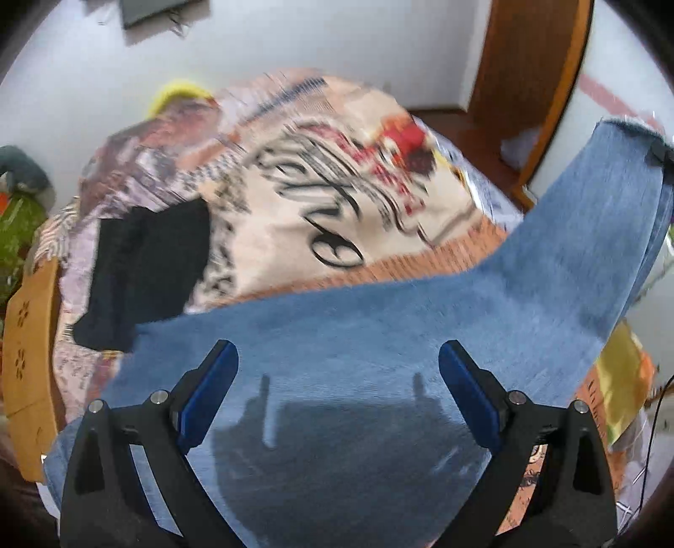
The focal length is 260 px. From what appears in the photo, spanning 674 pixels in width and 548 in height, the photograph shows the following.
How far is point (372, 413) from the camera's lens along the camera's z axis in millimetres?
145

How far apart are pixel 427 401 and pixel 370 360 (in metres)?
0.05

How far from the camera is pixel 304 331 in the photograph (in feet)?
0.61

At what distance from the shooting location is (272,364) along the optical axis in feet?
0.56

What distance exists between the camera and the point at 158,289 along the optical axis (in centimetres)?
29.4

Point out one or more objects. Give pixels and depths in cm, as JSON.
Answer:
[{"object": "printed bedspread", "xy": [295, 177], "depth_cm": 29.8}, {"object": "pants", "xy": [379, 358], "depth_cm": 17.1}, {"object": "black garment", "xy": [143, 270], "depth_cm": 31.1}]

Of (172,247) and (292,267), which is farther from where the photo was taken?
(172,247)

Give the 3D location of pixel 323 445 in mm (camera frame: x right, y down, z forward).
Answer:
(-9, 105, 132)

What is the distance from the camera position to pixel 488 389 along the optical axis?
7.2 centimetres

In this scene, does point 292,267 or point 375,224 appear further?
point 375,224

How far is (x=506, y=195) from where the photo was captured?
1.20 metres

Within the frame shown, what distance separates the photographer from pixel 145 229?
0.35 meters

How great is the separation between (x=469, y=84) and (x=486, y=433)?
244.5cm

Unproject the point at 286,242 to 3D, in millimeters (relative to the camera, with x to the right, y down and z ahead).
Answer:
(-51, -29, 249)

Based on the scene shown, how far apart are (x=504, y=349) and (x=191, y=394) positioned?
0.707ft

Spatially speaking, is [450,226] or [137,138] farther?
[137,138]

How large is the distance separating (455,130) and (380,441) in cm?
204.1

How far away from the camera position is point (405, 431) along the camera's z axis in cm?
13.7
